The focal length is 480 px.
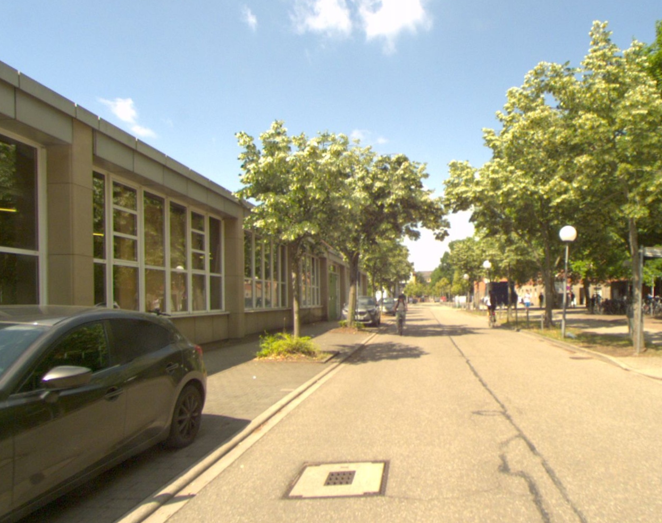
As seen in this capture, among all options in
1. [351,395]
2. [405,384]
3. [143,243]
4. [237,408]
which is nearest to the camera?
[237,408]

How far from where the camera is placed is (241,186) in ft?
39.3

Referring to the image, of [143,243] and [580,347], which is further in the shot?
[580,347]

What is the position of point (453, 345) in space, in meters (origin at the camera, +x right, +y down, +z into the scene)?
(4.19, 2.84, 15.77)

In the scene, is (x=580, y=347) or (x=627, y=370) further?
(x=580, y=347)

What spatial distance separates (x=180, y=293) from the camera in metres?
14.2

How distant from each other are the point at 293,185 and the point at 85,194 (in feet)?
12.6

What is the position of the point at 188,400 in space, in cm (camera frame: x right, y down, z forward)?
(-148, 150, 543)

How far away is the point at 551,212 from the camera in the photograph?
59.4 ft

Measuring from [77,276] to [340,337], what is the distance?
11.7 meters

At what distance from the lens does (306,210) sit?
436 inches

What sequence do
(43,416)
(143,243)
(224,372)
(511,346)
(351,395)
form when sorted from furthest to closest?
(511,346) → (143,243) → (224,372) → (351,395) → (43,416)

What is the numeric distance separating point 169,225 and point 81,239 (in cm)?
422

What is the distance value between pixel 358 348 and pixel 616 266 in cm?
3726

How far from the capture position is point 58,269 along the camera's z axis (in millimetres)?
9297

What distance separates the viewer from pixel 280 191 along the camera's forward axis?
11.3 metres

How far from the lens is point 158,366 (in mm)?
4873

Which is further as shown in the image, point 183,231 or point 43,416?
point 183,231

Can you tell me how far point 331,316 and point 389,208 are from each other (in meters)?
16.0

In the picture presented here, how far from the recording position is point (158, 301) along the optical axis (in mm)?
13055

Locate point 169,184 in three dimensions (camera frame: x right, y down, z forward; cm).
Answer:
(-368, -178, 1251)

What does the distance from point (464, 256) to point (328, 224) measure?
3785 cm

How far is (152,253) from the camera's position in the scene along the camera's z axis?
1298 centimetres
